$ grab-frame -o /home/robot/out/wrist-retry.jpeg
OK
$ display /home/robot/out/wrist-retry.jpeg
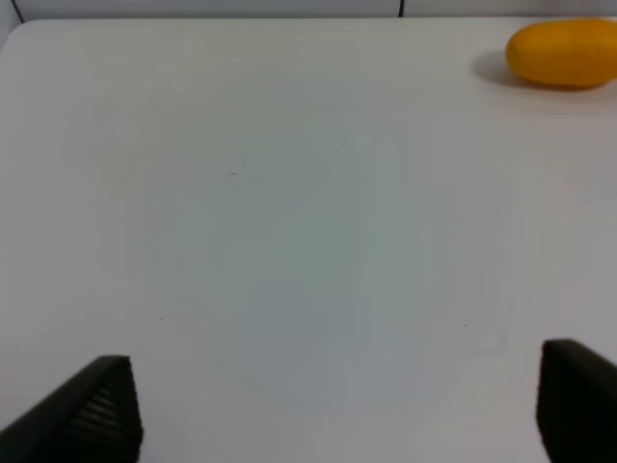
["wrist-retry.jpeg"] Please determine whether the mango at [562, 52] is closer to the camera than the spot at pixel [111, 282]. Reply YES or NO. NO
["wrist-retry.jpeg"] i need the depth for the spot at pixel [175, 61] 591 mm
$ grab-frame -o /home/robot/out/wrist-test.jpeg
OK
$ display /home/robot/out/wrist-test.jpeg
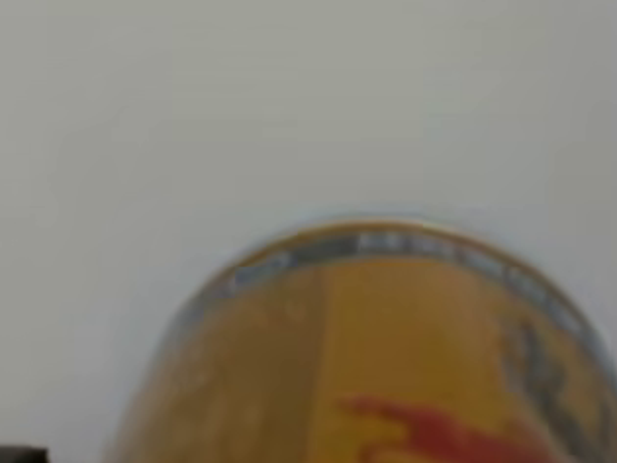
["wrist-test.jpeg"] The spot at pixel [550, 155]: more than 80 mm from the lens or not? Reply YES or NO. YES
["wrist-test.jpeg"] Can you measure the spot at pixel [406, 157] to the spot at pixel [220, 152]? 22 mm
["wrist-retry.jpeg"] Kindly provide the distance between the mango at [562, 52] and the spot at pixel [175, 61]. 365 mm
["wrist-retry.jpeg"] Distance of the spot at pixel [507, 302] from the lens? 408 mm
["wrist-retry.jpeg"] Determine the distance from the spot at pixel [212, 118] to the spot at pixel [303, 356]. 254 mm
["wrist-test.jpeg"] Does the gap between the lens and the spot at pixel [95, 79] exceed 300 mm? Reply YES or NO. NO
